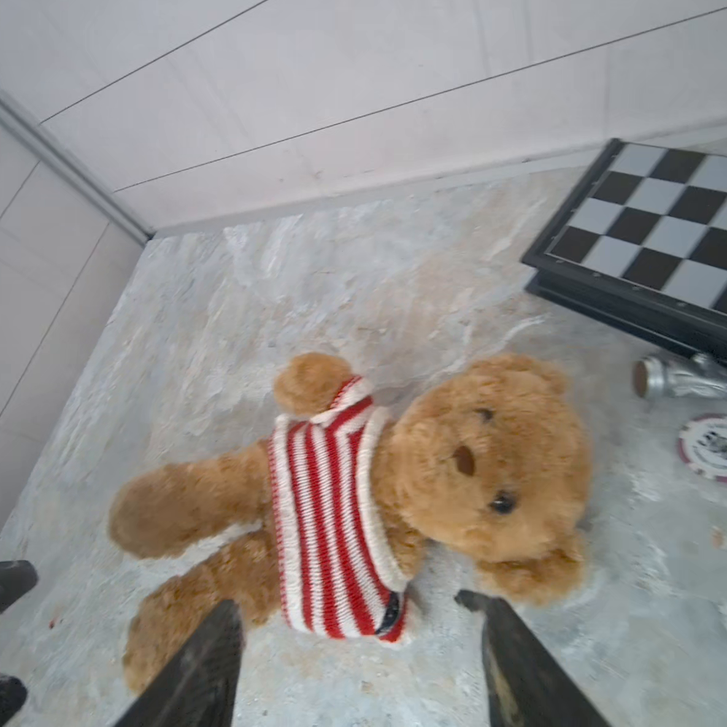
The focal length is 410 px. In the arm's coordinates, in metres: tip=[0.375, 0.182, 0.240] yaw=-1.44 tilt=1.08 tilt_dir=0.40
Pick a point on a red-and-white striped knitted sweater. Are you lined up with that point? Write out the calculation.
Red-and-white striped knitted sweater: pixel (343, 582)
Spot straight below the gripper: (506, 642)
Error right in the image ≈ -0.081 m
Error up in the image ≈ 0.031 m
Image right, in the arm's axes = (cos(yaw), sin(yaw)) = (cos(-1.44), sin(-1.44)) = (0.130, -0.991)
Image up, in the arm's axes = (-sin(yaw), cos(yaw)) = (0.991, 0.130)
Move = error right * image right + error up * image up = -0.081 * (0.130, -0.991) + 0.031 * (0.991, 0.130) = (0.020, 0.084) m
Target = tip + move = (0.375, 0.182) + (0.020, 0.084) = (0.395, 0.266) m
Length of the move = sqrt(0.020^2 + 0.084^2) = 0.086 m
Lined up (within 0.02 m)? 0.086 >= 0.02, so no
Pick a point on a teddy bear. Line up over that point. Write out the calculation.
Teddy bear: pixel (356, 485)
Spot straight below the gripper: (506, 642)
Error right in the image ≈ -0.064 m
Error up in the image ≈ 0.082 m
Image right, in the arm's axes = (cos(yaw), sin(yaw)) = (cos(-1.44), sin(-1.44)) = (0.130, -0.991)
Image up, in the arm's axes = (-sin(yaw), cos(yaw)) = (0.991, 0.130)
Move = error right * image right + error up * image up = -0.064 * (0.130, -0.991) + 0.082 * (0.991, 0.130) = (0.073, 0.074) m
Target = tip + move = (0.375, 0.182) + (0.073, 0.074) = (0.448, 0.256) m
Length of the move = sqrt(0.073^2 + 0.074^2) = 0.104 m
Lined up to begin with (within 0.02 m)? 0.104 >= 0.02, so no
